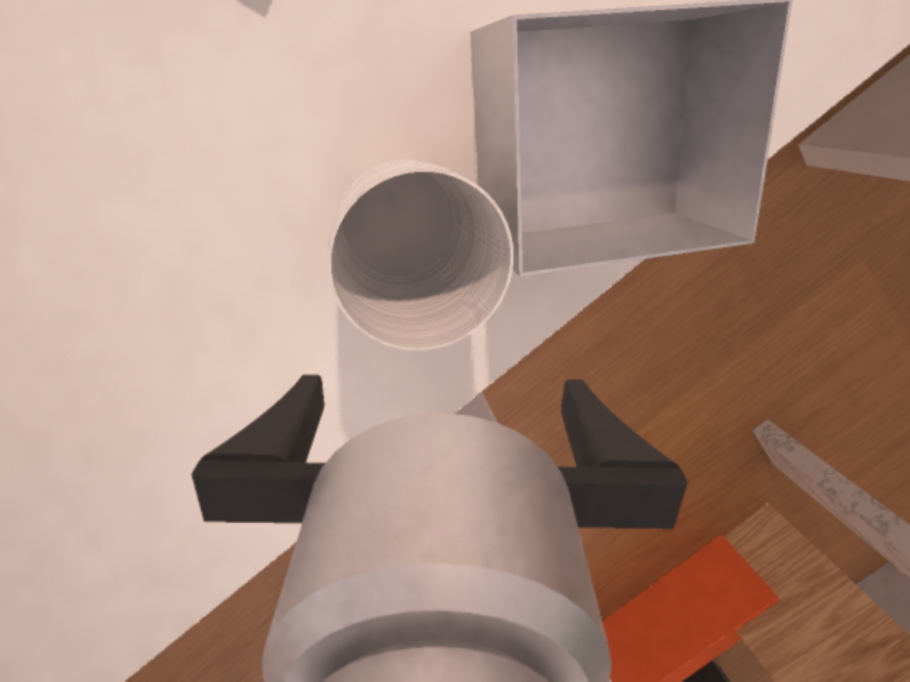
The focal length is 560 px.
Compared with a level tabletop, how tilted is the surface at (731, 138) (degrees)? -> 90
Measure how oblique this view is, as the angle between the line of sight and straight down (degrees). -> 27
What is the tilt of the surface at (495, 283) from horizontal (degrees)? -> 89
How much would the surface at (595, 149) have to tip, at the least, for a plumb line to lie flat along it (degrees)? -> 90
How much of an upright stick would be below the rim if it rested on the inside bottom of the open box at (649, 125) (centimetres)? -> 8
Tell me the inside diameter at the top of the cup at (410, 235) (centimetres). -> 9
